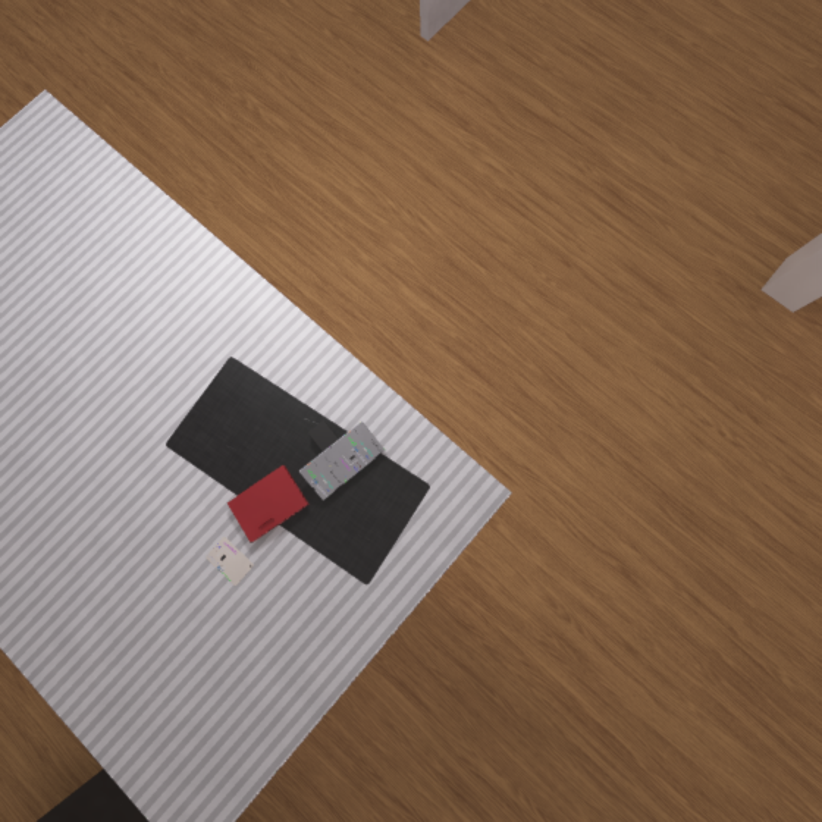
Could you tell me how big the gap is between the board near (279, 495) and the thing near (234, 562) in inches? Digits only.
1.1
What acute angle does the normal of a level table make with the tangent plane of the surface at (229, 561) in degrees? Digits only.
90
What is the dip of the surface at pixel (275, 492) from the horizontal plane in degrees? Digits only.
0
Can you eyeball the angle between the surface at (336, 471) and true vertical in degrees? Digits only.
71
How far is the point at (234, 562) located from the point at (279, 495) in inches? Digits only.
6.3
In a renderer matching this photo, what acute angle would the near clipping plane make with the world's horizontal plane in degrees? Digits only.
12
